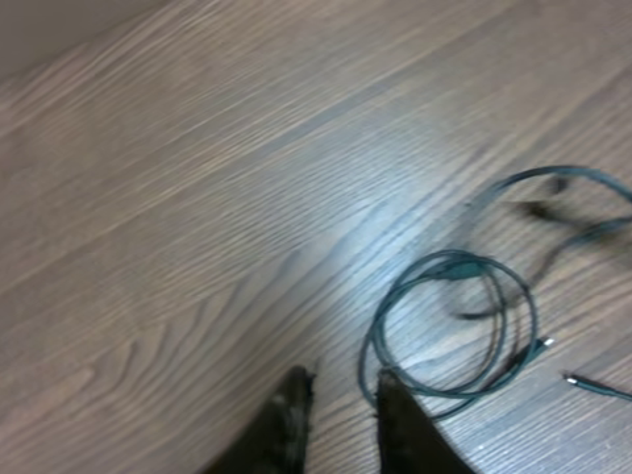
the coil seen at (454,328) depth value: 13.1 inches
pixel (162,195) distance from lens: 14.4 inches
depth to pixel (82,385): 13.7 inches
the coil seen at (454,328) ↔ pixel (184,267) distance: 8.8 inches
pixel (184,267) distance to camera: 14.0 inches
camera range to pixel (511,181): 13.6 inches
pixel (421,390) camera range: 12.9 inches
